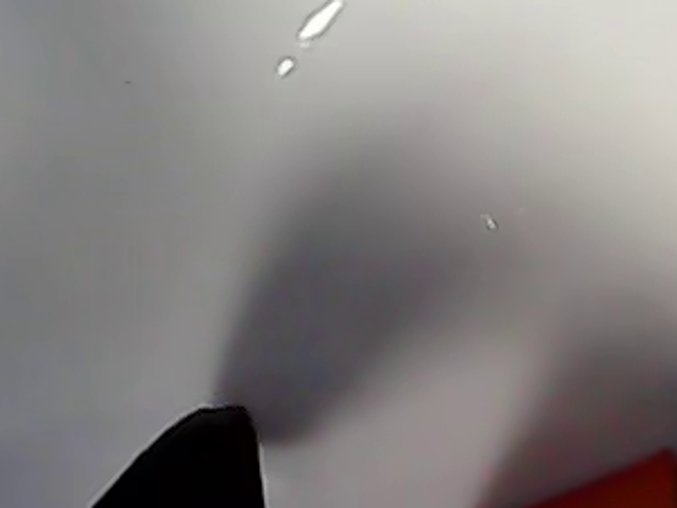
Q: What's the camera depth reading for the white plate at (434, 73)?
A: 100 mm.
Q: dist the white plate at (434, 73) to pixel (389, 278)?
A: 17 mm.
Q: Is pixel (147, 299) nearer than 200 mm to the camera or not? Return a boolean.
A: True
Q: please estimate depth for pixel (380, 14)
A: 99 mm.
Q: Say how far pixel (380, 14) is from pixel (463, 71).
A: 8 mm.
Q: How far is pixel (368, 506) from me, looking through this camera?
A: 108 mm.
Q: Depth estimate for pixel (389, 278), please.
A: 104 mm.
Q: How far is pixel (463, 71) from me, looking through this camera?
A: 99 mm.
